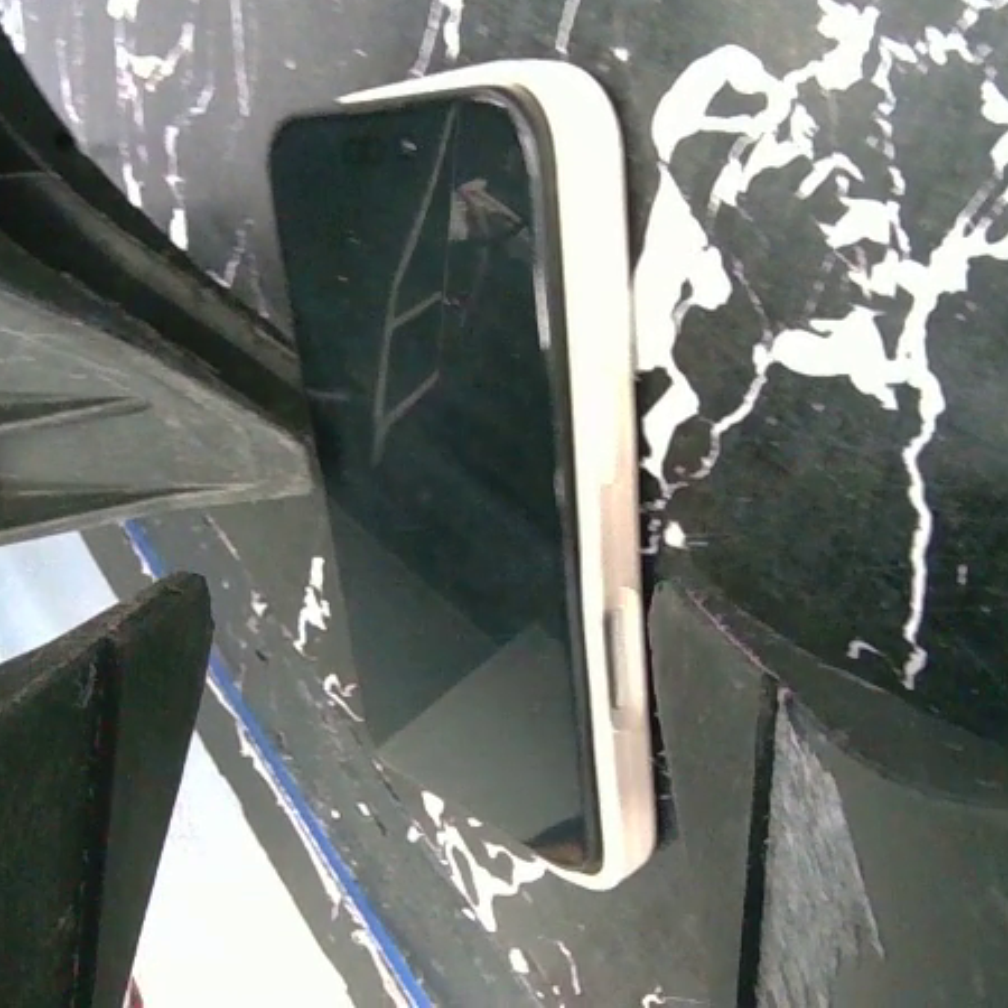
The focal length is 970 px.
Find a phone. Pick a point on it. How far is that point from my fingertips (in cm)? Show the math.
Where the fingertips would meet: at (425, 595), depth ≈ 14.9 cm
Phone: at (444, 184), depth ≈ 15.8 cm
Forward = object depth - fingertip depth = 15.8 - 14.9 = 0.9 cm
Right of the fingertips ≈ 0.3 cm
Down from the fingertips ≈ -6.6 cm
Total distance = √(forward² + right² + down²) = √(0.9² + 0.3² + (-6.6)²) = 6.7 cm
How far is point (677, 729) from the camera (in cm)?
13.0
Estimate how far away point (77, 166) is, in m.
0.19
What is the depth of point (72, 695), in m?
0.10
